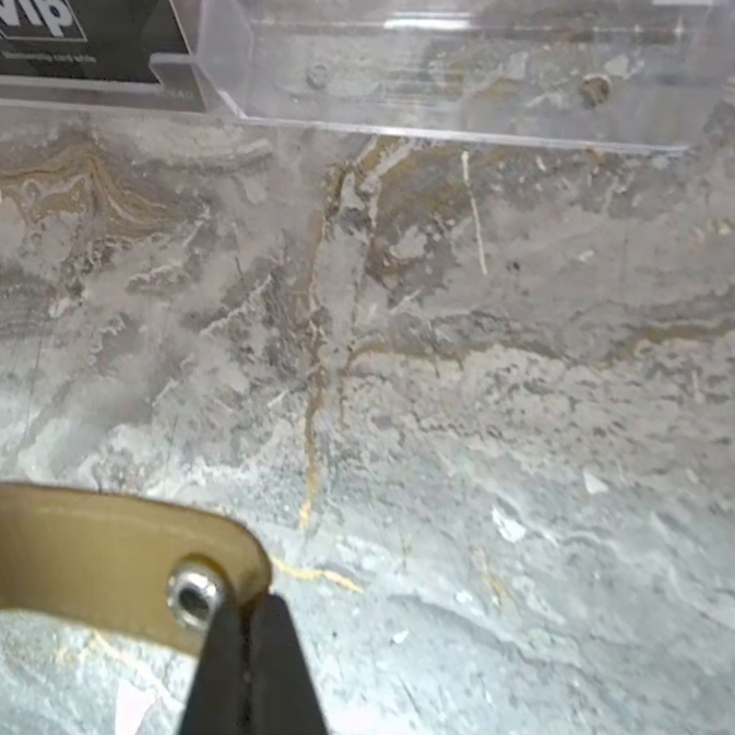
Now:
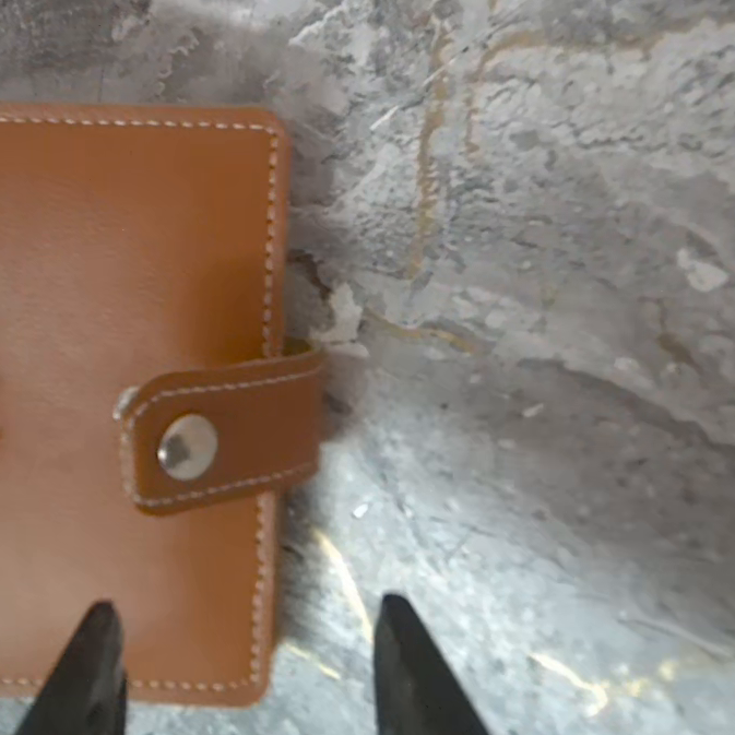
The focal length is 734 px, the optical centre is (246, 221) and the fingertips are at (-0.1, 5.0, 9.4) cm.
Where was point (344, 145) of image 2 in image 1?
[247, 418]
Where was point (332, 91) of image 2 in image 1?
[236, 374]
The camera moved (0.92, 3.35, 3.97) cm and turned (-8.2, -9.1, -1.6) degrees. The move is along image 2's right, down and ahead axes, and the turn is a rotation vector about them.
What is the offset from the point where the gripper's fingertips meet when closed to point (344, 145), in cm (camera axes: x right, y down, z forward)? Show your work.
Same point in image 1: (247, 418)
Lens distortion: small, but non-square pixels can throw off triangulation
Estimated depth ≈ 14.0 cm
Right of the camera = (x - centre x) · depth / focal length = (344 - 246) · 14.0 / 734 = 1.9 cm
Down from the camera = (y - centre y) · depth / focal length = (145 - 221) · 14.0 / 734 = -1.4 cm
Offset = (right, down, depth) - fingertips = (1.9, -1.4, 14.0) - (-0.1, 5.0, 9.4) = (2.0, -6.4, 4.6) cm
Would the fingertips close on that exact spot? no
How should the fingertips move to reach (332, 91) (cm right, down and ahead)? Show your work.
Same point in image 1: (236, 374)
Lens distortion: small, but non-square pixels can throw off triangulation
Estimated depth ≈ 14.2 cm
Right of the camera = (x - centre x) · depth / focal length = (332 - 246) · 14.2 / 734 = 1.7 cm
Down from the camera = (y - centre y) · depth / focal length = (91 - 221) · 14.2 / 734 = -2.5 cm
Offset = (right, down, depth) - fingertips = (1.7, -2.5, 14.2) - (-0.1, 5.0, 9.4) = (1.8, -7.5, 4.8) cm
Would the fingertips close on that exact spot? no
